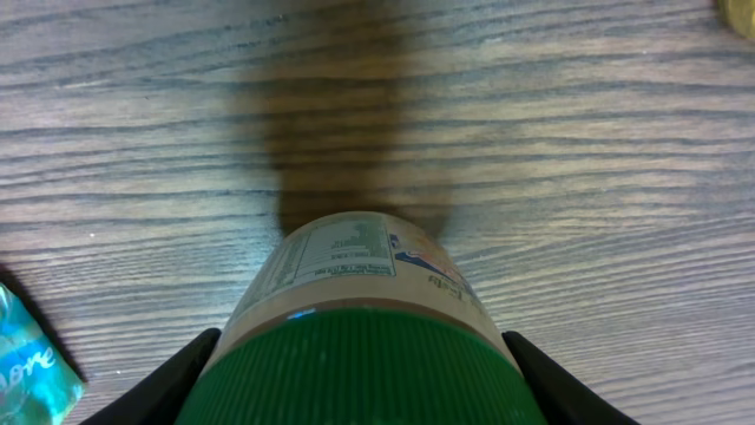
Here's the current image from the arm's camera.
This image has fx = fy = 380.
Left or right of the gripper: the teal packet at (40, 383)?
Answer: I'd say left.
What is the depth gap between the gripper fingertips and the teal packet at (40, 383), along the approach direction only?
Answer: 3.0 cm in the pointing direction.
